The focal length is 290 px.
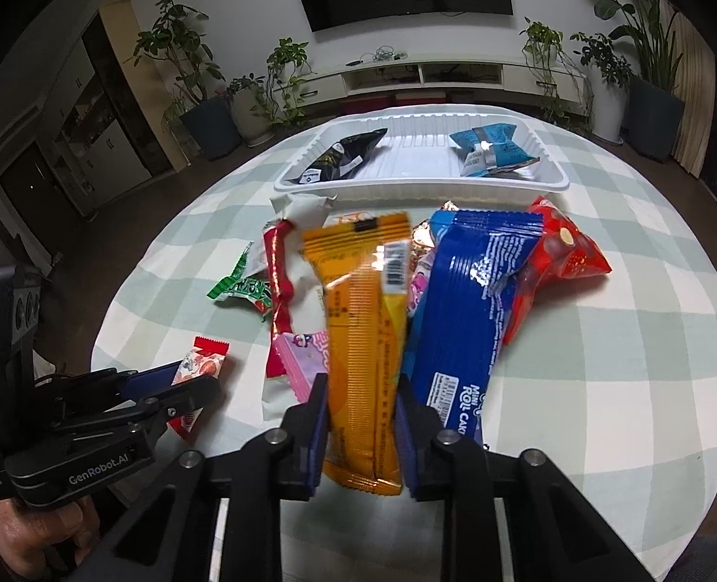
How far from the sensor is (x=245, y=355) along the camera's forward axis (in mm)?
183

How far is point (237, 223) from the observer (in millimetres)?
289

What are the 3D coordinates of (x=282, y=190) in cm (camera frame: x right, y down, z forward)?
(-7.0, -9.3, 25.1)

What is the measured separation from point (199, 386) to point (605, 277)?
0.279 metres

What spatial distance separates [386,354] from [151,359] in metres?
0.220

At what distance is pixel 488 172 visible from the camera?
23.6 centimetres

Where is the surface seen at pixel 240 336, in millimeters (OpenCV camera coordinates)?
(-85, 31, 194)

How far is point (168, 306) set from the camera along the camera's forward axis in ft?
0.781

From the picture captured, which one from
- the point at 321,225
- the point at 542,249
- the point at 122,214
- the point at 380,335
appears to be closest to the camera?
the point at 380,335

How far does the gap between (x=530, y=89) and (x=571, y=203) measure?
1.643 metres

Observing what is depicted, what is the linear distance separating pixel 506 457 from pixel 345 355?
6.2 cm

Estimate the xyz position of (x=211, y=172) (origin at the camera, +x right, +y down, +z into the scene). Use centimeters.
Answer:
(-112.8, -93.1, 191.4)

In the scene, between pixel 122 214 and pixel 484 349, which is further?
pixel 122 214

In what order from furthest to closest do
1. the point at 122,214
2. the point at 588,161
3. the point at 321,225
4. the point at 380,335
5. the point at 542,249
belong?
the point at 122,214 → the point at 588,161 → the point at 321,225 → the point at 542,249 → the point at 380,335

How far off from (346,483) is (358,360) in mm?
60

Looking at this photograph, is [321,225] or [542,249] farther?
[321,225]

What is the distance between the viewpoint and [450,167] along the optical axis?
0.276 m

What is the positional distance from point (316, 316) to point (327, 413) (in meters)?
0.074

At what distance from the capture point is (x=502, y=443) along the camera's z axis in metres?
0.115

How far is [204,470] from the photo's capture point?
0.059 meters

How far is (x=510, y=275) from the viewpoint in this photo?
0.114 metres

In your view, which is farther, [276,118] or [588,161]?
[276,118]

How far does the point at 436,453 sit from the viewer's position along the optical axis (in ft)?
0.224
